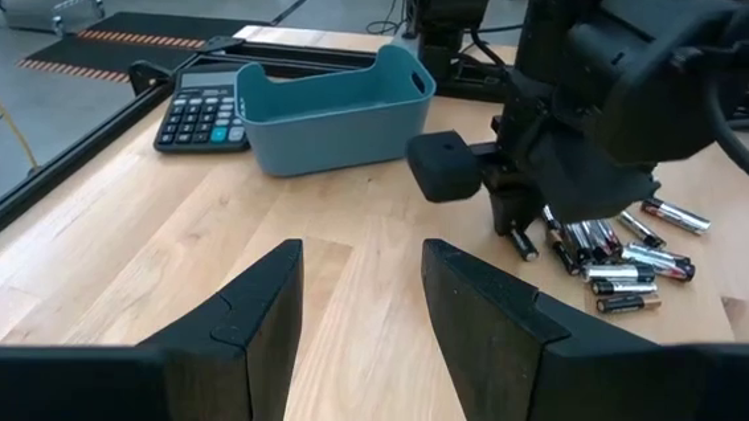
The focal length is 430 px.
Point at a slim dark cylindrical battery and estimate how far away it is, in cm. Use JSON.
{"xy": [618, 303], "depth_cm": 31.7}
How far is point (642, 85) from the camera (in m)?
0.182
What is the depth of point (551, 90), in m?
0.263
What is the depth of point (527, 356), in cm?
6.2
